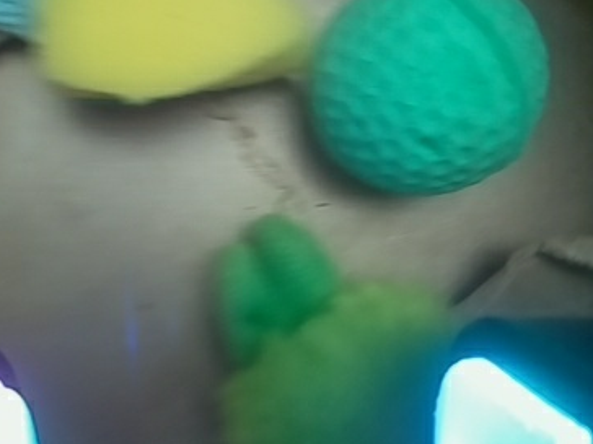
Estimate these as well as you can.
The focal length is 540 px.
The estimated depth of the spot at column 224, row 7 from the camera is 9 cm.
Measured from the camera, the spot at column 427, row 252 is 13 cm away.
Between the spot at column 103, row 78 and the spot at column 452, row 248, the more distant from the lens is the spot at column 452, row 248.
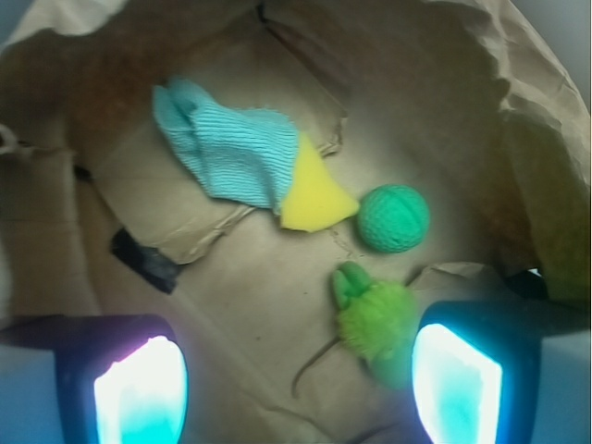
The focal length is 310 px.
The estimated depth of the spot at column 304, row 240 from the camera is 19 cm.
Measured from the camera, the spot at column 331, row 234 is 20 cm away.
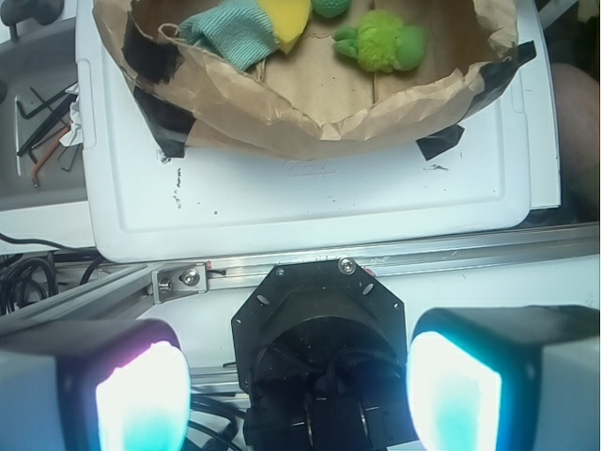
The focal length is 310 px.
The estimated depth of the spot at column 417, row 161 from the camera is 28 cm.
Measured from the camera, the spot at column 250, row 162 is 28 cm away.
